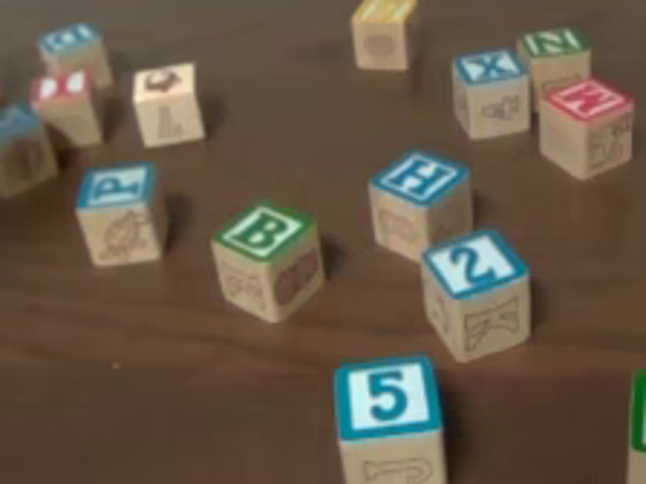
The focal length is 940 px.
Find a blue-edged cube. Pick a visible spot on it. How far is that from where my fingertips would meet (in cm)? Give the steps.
Where the fingertips would meet: at (352, 463), depth ~ 9.5 cm
Blue-edged cube: at (425, 185), depth ~ 36.2 cm
Forward = object depth - fingertip depth = 36.2 - 9.5 = 26.7 cm
Right of the fingertips ~ 2.8 cm
Down from the fingertips ~ -0.9 cm
Total distance = sqrt(forward**2 + right**2 + down**2) = sqrt(26.7**2 + 2.8**2 + (-0.9)**2) = 26.9 cm
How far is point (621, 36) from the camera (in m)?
0.52
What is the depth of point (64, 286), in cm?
38.6
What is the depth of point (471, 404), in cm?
30.8
